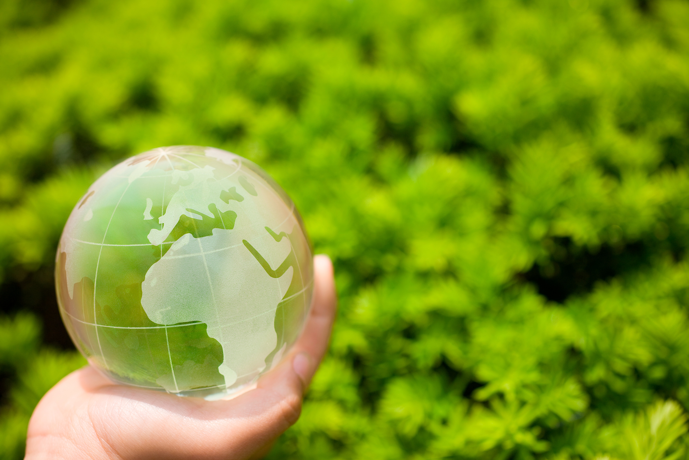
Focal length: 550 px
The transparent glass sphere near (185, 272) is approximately 0.080 m in width.
